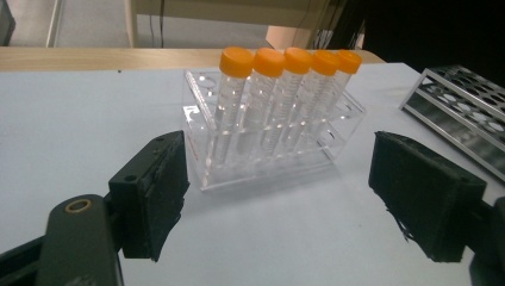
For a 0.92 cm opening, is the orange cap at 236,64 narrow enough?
no

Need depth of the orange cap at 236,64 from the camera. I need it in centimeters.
Somewhere near 15.7 cm.

